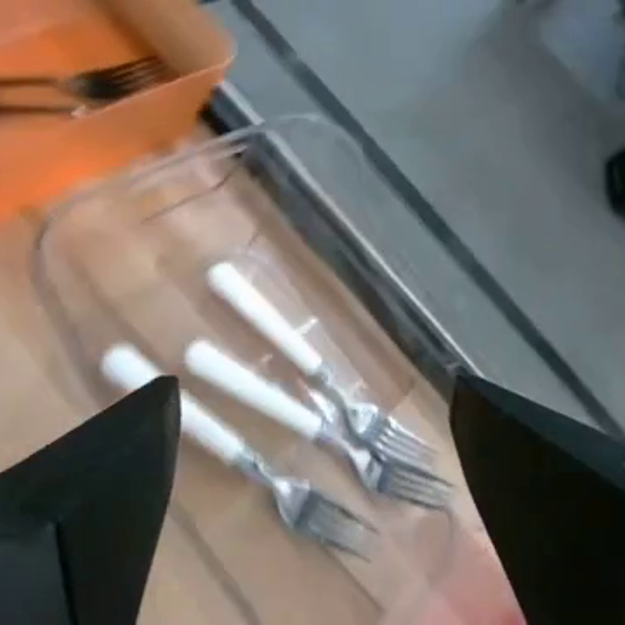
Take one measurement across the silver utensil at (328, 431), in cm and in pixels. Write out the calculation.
Physical size ≈ 17.5 cm
Endpoints: (194, 342), (441, 506)
Size in pixels = √((441 − 194)² + (506 − 342)²) = 296 px
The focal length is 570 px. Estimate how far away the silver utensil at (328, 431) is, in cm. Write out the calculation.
Distance = focal length × physical size ÷ size in pixels = 570 × 17.5 ÷ 296 = 33.7 cm
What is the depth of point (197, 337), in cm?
32.0
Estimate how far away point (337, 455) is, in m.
0.321
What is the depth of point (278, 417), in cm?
31.4
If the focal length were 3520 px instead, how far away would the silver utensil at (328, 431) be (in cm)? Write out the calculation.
Distance = focal length × physical size ÷ size in pixels = 3520 × 17.5 ÷ 296 = 208.1 cm
